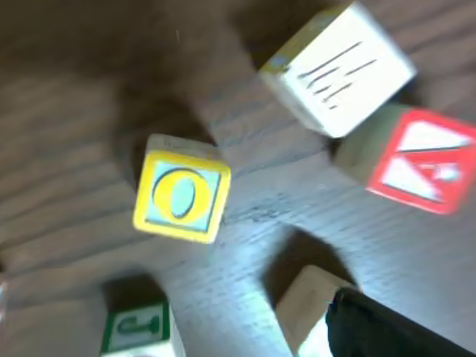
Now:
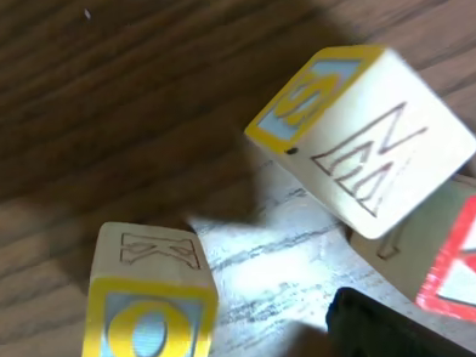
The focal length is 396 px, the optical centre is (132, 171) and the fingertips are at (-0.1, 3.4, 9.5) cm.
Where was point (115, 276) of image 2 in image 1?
[162, 151]
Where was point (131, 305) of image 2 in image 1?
[171, 173]
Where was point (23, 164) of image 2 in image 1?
[98, 86]
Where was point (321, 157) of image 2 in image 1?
[304, 75]
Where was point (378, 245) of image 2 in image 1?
[350, 157]
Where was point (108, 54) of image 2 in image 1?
[165, 10]
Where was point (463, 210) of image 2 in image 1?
[400, 122]
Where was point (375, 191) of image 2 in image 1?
[340, 102]
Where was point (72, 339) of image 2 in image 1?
[119, 223]
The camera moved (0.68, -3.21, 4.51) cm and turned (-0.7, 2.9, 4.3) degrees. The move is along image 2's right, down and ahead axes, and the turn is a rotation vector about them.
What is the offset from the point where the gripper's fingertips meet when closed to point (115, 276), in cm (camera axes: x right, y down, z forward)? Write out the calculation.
Match in image 1: (162, 151)
Lens distortion: small
With the camera's turn undone = (162, 151) rotated by (0.7, -2.9, -4.3) degrees = (140, 145)
Shift in y = 145 - 276 = -131 px
Pixels from centre = 145 - 171 = -26 px
Depth = (focal length * move down - pixels from centre * move ahead) / shift = (396 * (-3.21) - (-26) * 4.51) / (-131) = (-1271.16 - (-117.26)) / (-131) = -1153.9 / (-131) = 8.8 cm
Right of the camera = (x - centre x) * depth / focal length = (115 - 132) * 8.8 / 396 = -0.4 cm
Down from the camera = (y - centre y) * depth / focal length = (276 - 171) * 8.8 / 396 = 2.3 cm
Offset = (right, down, depth) - fingertips = (-0.4, 2.3, 8.8) - (-0.1, 3.4, 9.5) = (-0.3, -1.1, -0.7) cm
Between the fingers? maybe
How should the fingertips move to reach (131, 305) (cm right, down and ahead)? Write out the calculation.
Match in image 1: (171, 173)
Lens distortion: small
With the camera's turn undone = (171, 173) rotated by (0.7, -2.9, -4.3) degrees = (151, 166)
Shift in y = 166 - 305 = -139 px
Pixels from centre = 166 - 171 = -5 px
Depth = (focal length * move down - pixels from centre * move ahead) / shift = (396 * (-3.21) - (-5) * 4.51) / (-139) = (-1271.16 - (-22.55)) / (-139) = -1248.61 / (-139) = 9.0 cm
Right of the camera = (x - centre x) * depth / focal length = (131 - 132) * 9.0 / 396 = 0.0 cm
Down from the camera = (y - centre y) * depth / focal length = (305 - 171) * 9.0 / 396 = 3.0 cm
Offset = (right, down, depth) - fingertips = (0.0, 3.0, 9.0) - (-0.1, 3.4, 9.5) = (0.1, -0.4, -0.5) cm
Between the fingers? yes
